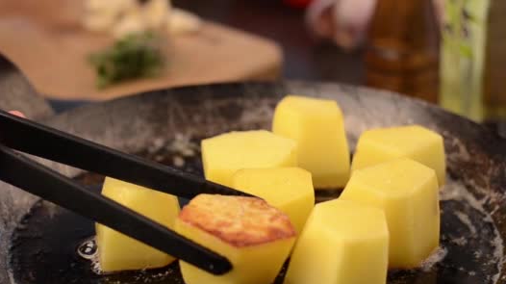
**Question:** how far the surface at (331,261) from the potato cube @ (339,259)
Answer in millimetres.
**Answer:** About 3 millimetres apart.

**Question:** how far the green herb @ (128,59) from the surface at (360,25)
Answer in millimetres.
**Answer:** About 196 millimetres apart.

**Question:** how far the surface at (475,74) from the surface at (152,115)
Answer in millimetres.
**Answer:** About 258 millimetres apart.

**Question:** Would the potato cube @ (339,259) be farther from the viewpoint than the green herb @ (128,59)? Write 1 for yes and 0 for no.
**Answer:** 0

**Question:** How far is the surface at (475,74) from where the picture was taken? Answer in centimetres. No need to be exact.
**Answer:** That's 77 centimetres.

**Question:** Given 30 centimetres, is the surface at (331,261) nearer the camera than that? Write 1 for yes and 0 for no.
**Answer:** 0

